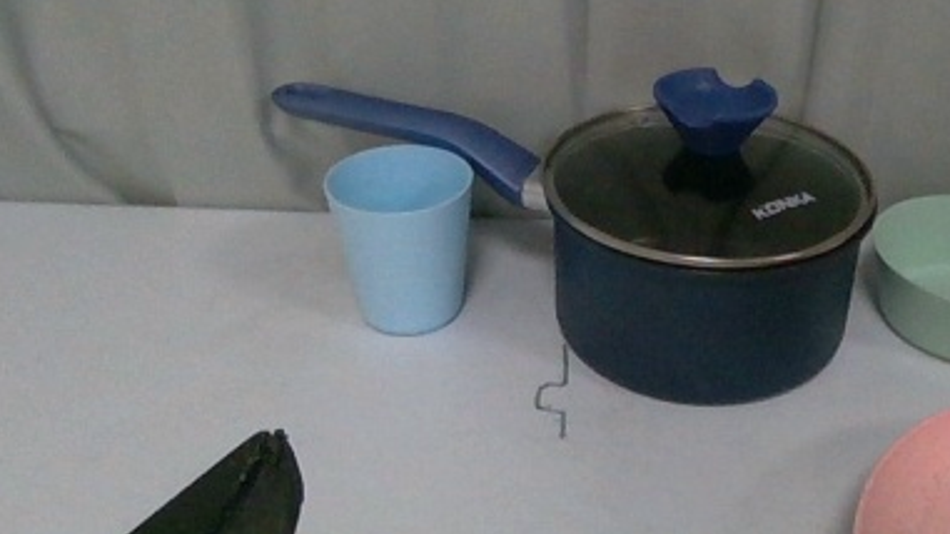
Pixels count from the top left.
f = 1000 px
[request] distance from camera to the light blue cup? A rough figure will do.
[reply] 52 centimetres or so.
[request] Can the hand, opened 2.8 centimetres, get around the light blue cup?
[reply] No.
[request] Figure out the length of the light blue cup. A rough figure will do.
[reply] Looks like 10 centimetres.
